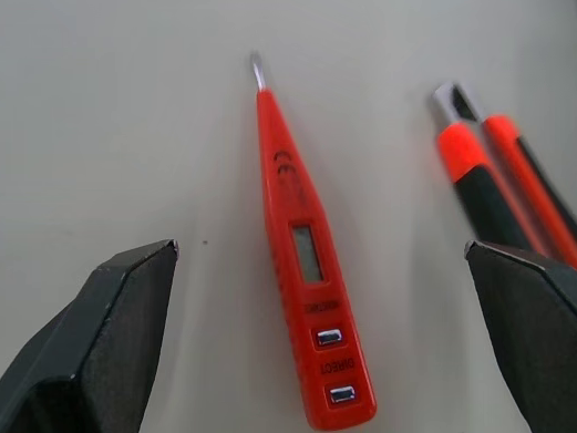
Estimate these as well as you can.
1. From the camera, how far is point <509, 234>?
A. 2.9cm
B. 14.4cm
C. 8.4cm
D. 4.9cm
B. 14.4cm
2. What depth does the camera see the tester screwdriver at <305, 249> at?
A. 7.9cm
B. 12.3cm
B. 12.3cm
3. what depth is point <390, 166> at
A. 7.3cm
B. 15.6cm
C. 3.4cm
B. 15.6cm
4. Farther one, point <125, 194> or point <549, 300>?
A. point <125, 194>
B. point <549, 300>
A. point <125, 194>
5. Please report the distance between the lens and point <79, 315>.
A. 6.6cm
B. 3.3cm
C. 1.7cm
A. 6.6cm
6. What's the distance to point <296, 86> from the camera position?
A. 15.8cm
B. 27.9cm
A. 15.8cm
7. Can you tell how far point <503, 219> is from the camera?
A. 79.2cm
B. 45.1cm
C. 25.7cm
D. 14.6cm
D. 14.6cm
8. What's the 3D distance the tester screwdriver at <305, 249> to point <503, 219>?
A. 4.1cm
B. 7.2cm
B. 7.2cm
